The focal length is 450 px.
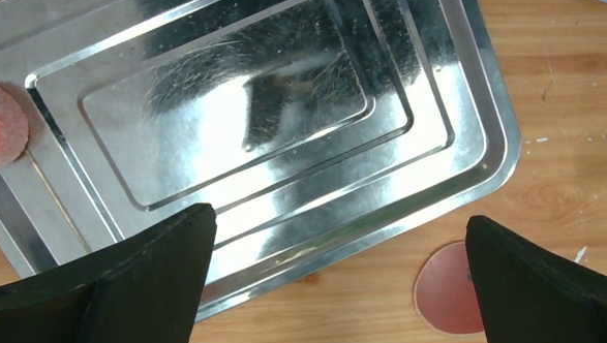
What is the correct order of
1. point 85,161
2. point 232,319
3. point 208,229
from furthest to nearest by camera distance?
point 232,319
point 85,161
point 208,229

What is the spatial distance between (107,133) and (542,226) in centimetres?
31.9

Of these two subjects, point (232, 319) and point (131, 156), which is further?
point (232, 319)

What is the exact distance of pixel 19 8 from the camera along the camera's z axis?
0.927 feet

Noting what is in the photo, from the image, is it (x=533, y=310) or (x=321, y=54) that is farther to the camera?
(x=321, y=54)

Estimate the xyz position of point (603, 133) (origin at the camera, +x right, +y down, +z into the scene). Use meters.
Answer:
(0.223, -0.028, 0.312)

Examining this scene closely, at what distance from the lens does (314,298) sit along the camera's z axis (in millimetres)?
335

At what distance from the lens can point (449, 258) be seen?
331 mm

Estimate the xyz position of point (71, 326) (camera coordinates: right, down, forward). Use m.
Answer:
(-0.038, 0.026, 0.077)

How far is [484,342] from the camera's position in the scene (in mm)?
348

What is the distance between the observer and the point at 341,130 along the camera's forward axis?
0.305 meters

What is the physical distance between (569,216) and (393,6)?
207 mm

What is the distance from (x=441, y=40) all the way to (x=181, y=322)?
0.808ft

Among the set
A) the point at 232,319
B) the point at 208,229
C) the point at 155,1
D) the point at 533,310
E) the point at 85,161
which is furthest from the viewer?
the point at 232,319

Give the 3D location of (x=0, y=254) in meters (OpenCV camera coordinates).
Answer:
(-0.205, 0.056, 0.319)

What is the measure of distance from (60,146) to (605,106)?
1.249 feet

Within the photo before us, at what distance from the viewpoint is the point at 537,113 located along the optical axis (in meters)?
0.307

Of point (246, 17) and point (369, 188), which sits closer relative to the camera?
point (246, 17)

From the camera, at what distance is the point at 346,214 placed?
0.319m

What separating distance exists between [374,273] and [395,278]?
0.055ft

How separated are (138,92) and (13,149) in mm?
81

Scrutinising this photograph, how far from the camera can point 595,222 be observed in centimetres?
32.8

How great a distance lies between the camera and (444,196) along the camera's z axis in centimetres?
31.4
